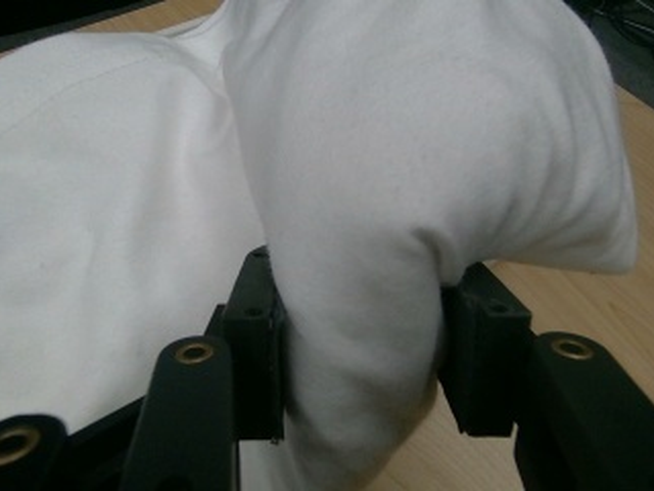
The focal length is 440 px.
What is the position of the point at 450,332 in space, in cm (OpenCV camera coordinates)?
(2.3, 1.6, 8.3)

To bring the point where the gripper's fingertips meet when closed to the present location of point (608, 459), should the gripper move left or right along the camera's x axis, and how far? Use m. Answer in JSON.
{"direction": "right", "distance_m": 0.024}

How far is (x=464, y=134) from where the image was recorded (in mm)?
64

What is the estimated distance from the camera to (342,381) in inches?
3.12

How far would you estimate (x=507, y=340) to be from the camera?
0.237 feet

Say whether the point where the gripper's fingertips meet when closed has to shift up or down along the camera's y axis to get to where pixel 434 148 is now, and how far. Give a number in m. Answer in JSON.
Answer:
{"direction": "up", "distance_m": 0.022}

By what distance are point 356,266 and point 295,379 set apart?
2.6 cm

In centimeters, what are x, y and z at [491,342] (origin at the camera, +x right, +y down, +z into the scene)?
(2.7, 1.6, 7.2)

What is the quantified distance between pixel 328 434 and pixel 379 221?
1.73 inches

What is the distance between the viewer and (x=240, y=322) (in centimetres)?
7.2

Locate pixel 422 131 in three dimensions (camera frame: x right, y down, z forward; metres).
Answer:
(0.014, -0.016, 0.064)

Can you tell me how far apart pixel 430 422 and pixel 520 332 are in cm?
18.3

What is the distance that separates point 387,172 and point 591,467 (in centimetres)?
4.4

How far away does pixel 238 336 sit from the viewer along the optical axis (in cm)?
7.2

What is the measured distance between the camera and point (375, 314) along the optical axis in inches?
2.91

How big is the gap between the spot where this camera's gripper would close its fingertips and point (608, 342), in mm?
230

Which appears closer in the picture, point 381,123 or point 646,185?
point 381,123

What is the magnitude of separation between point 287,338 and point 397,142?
3.9 cm

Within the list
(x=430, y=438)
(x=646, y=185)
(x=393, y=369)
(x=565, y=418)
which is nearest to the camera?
(x=565, y=418)

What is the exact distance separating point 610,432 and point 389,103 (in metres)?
0.051

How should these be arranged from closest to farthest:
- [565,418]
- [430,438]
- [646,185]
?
1. [565,418]
2. [430,438]
3. [646,185]

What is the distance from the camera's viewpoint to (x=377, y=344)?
0.252 ft

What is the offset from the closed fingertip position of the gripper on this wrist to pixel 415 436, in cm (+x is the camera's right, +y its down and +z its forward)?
(4.0, 9.1, 11.9)

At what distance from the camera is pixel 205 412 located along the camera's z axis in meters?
0.054

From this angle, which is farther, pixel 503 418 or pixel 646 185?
pixel 646 185

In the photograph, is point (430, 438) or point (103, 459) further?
point (430, 438)

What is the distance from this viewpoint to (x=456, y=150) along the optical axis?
0.064m
